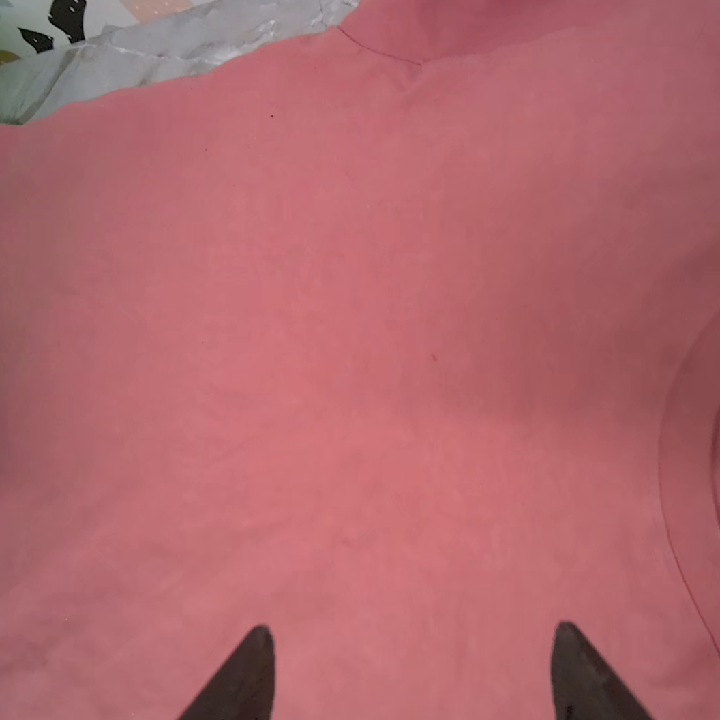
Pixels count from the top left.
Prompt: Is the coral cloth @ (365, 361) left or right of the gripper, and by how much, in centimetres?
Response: Just about 2.2 centimetres to the left.

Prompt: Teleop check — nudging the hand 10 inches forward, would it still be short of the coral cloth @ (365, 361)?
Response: Nope

